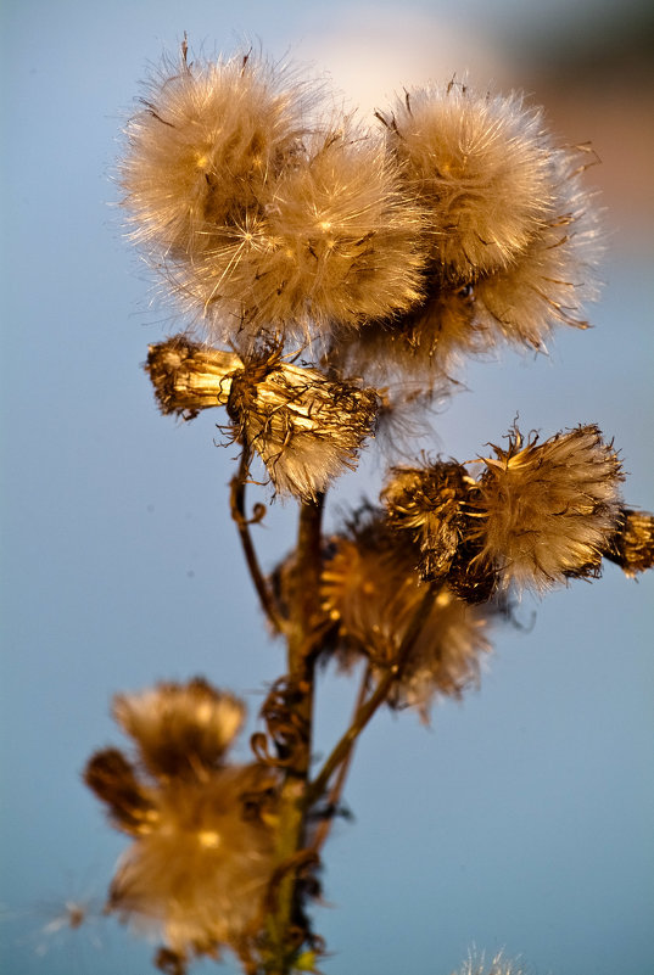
Input: What does the dried flower head at pixel x=188, y=821 measure across?
Options: 2.6 cm | 1.5 cm
Output: 1.5 cm
Input: How long is the dried flower head at pixel x=188, y=821 in actual size?
Options: 1.3 cm | 5.1 cm | 2.6 cm
Output: 2.6 cm
Input: real length of the dried brown bract at pixel x=270, y=409 (cm)?
Output: 1.8 cm
Input: I want to know how far the green stem at pixel x=373, y=699 is from the camera.
Options: 7.2 cm | 12.4 cm | 4.1 cm
Output: 12.4 cm
